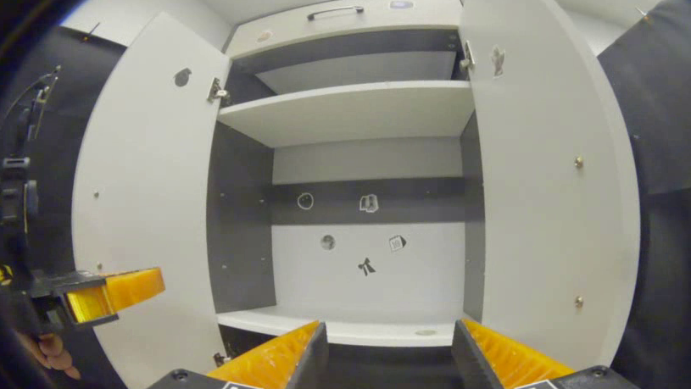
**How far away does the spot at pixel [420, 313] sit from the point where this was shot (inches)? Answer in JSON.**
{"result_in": 21.5}

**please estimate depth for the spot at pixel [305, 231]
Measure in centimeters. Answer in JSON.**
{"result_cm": 65.2}

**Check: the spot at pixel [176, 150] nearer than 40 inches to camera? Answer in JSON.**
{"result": true}

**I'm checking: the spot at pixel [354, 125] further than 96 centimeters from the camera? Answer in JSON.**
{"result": false}

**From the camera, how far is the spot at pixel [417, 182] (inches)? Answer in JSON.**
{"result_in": 23.3}

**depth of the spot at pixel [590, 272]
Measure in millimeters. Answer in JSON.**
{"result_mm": 100}

